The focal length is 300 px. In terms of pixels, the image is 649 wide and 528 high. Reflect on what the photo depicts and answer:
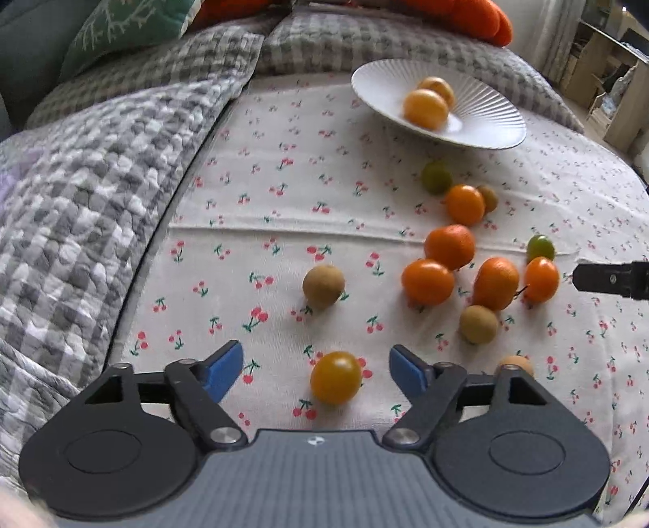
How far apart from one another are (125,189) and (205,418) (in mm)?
217

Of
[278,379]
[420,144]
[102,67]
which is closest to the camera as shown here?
[278,379]

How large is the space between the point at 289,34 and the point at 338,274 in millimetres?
390

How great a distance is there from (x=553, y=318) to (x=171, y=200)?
0.345 metres

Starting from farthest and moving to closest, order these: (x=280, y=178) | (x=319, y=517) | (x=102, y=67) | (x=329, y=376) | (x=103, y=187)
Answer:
(x=102, y=67) → (x=280, y=178) → (x=103, y=187) → (x=329, y=376) → (x=319, y=517)

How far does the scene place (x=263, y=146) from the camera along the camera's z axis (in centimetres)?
28.5

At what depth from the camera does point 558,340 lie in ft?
0.581

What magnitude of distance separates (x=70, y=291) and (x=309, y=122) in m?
0.285

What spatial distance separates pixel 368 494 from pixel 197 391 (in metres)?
0.058

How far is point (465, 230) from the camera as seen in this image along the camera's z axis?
7.52 inches

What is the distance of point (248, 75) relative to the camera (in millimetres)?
321

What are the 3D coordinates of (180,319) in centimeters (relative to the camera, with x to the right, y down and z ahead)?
(-9.3, 2.9, 19.3)

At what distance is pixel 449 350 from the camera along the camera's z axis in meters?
0.181

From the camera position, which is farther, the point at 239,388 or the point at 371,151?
the point at 371,151

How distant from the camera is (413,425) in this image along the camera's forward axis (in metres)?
0.064

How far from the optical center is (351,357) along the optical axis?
0.159 meters

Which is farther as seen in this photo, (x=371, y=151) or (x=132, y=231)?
(x=371, y=151)

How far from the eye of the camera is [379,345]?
0.184 metres

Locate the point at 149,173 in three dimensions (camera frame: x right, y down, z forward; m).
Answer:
(-0.142, -0.089, 0.220)

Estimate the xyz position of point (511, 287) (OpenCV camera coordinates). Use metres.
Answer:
(0.130, 0.006, 0.171)

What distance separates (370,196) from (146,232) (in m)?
0.187

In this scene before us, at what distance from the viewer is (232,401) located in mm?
166

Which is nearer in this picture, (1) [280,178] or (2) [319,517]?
(2) [319,517]
